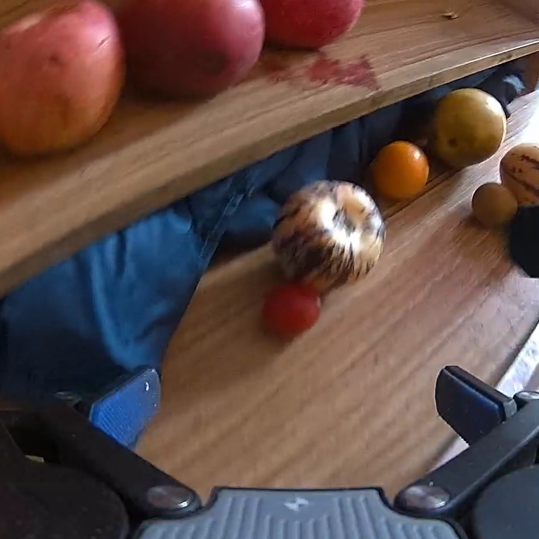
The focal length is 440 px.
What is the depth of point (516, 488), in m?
0.057
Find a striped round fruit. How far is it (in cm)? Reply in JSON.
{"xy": [328, 232], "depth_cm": 18.0}
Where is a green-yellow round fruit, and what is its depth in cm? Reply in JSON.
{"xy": [469, 127], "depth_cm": 25.0}
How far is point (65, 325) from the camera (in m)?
0.146
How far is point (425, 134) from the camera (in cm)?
27.8
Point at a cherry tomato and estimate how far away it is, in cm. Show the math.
Pixel: (290, 307)
Endpoints: (262, 311), (320, 311)
Size in pixels = 320 − 262 = 58 px
True size ≈ 2.6 cm
Distance from the camera = focal length × true size / size in pixels = 440 × 2.6 / 58 = 19.7 cm
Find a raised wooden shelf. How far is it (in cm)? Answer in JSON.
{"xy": [442, 27], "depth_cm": 28.5}
